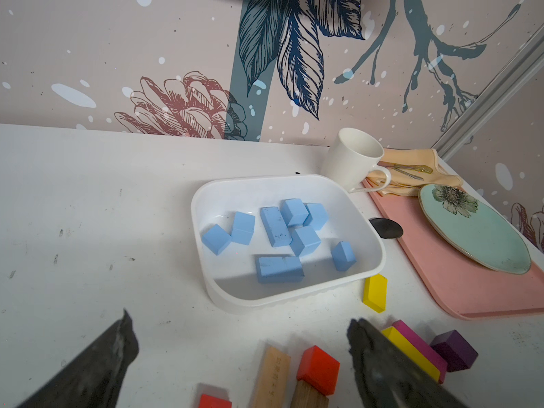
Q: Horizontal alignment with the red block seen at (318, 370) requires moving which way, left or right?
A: Right
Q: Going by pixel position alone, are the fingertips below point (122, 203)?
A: Yes
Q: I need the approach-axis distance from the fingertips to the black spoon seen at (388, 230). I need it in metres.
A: About 0.265 m
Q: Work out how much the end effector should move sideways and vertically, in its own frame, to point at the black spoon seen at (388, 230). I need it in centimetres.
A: Right 25.7 cm and down 13.3 cm
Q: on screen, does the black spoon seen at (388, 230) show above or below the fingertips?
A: Above
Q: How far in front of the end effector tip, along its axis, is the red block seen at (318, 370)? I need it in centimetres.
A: About 6.9 cm
